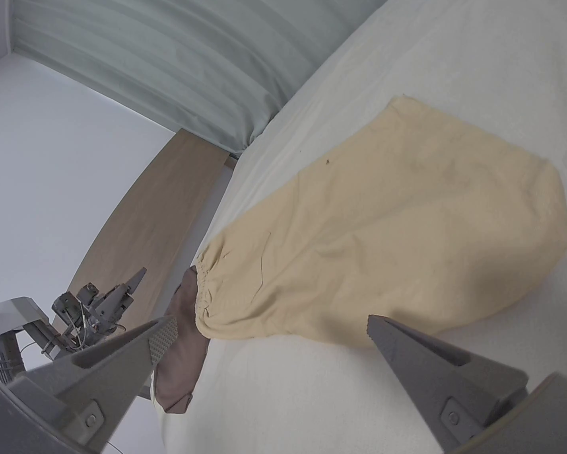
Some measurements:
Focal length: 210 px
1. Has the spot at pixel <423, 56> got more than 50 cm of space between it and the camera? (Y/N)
N
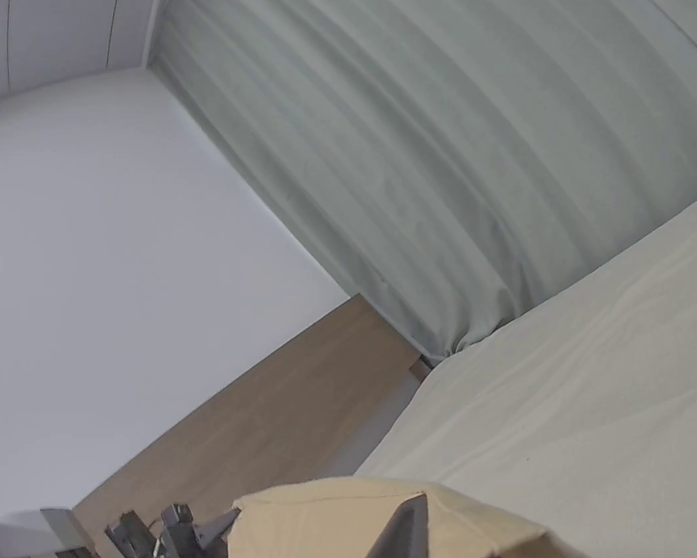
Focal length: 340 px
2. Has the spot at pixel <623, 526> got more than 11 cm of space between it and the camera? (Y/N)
Y
